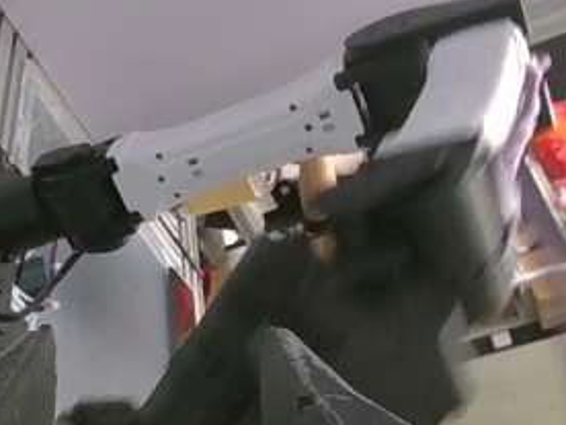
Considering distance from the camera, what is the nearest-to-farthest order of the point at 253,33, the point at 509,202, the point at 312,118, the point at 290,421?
the point at 290,421, the point at 509,202, the point at 312,118, the point at 253,33

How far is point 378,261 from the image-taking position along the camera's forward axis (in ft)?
1.054

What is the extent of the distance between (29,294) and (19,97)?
247 mm

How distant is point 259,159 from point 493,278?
29.0 centimetres

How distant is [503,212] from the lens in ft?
1.178

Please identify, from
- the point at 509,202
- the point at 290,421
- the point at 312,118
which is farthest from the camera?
the point at 312,118

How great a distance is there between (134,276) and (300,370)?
0.912 meters

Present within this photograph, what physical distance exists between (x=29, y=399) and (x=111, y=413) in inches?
9.11

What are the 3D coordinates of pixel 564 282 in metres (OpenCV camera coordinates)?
(1.361, 0.348, 4.148)

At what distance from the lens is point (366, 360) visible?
27.7 cm

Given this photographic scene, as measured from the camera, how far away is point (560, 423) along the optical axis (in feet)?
14.226

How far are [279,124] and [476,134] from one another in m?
0.250

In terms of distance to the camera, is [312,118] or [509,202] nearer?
[509,202]

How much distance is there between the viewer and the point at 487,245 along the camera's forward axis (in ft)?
1.133

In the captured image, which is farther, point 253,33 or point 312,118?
point 253,33

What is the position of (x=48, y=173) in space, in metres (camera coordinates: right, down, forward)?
(-0.196, -0.033, 0.650)

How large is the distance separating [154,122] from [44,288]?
37.2cm

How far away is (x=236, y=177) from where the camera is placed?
62.1 cm

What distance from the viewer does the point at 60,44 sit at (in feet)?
3.034

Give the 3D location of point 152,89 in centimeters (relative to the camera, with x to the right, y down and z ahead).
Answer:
(-16.4, -15.3, 99.5)

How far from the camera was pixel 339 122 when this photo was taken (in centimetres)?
59.1

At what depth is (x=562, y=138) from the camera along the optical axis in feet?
14.183
